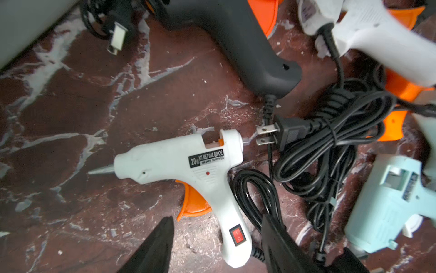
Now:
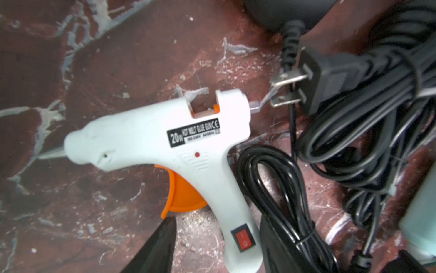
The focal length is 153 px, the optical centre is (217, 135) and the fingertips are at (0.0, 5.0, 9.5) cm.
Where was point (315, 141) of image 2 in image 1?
[283, 167]
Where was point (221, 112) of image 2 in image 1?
[225, 145]
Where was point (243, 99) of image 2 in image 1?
[238, 136]
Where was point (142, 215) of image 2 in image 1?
[157, 221]
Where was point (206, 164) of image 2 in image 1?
[213, 180]
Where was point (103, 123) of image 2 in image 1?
[144, 149]
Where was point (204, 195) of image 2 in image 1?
[210, 203]
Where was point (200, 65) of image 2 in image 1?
[209, 111]
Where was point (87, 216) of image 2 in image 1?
[112, 222]
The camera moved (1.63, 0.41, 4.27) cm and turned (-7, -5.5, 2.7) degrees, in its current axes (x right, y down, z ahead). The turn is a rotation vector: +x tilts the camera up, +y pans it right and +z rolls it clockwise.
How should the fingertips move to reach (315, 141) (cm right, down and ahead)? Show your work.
Same point in image 1: (283, 167)
Lens distortion: small
Corrected for the turn = (283, 167) rotated by (7, 5.5, -2.7) degrees = (301, 145)
Disparity in x = 301 - 315 = -14 px
Pixels from centre = 301 - 217 = 84 px
Depth = (focal length * move right - pixels from centre * move ahead) / disparity = (153 * 1.63 - 84 * 4.27) / (-14) = (249.39 - 358.68) / (-14) = -109.29 / (-14) = 7.8 cm
Right of the camera = (x - centre x) * depth / focal length = (315 - 217) * 7.8 / 153 = 5.0 cm
Down from the camera = (y - centre y) * depth / focal length = (141 - 135) * 7.8 / 153 = 0.3 cm
From the fingertips = (right, down, depth) - fingertips = (5.0, 0.3, 7.8) - (0.0, 5.0, 9.5) = (5.0, -4.7, -1.7) cm
If I closed now, would that point be between the fingertips? no
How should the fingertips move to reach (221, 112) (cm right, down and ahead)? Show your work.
Same point in image 1: (225, 145)
Lens distortion: small
Corrected for the turn = (225, 145) rotated by (7, 5.5, -2.7) degrees = (240, 126)
Disparity in x = 240 - 221 = 19 px
Pixels from centre = 240 - 217 = 23 px
Depth = (focal length * move right - pixels from centre * move ahead) / disparity = (153 * 1.63 - 23 * 4.27) / 19 = (249.39 - 98.21) / 19 = 151.18 / 19 = 8.0 cm
Right of the camera = (x - centre x) * depth / focal length = (221 - 217) * 8.0 / 153 = 0.2 cm
Down from the camera = (y - centre y) * depth / focal length = (112 - 135) * 8.0 / 153 = -1.2 cm
From the fingertips = (right, down, depth) - fingertips = (0.2, -1.2, 8.0) - (0.0, 5.0, 9.5) = (0.2, -6.2, -1.5) cm
If I closed now, would that point be between the fingertips? no
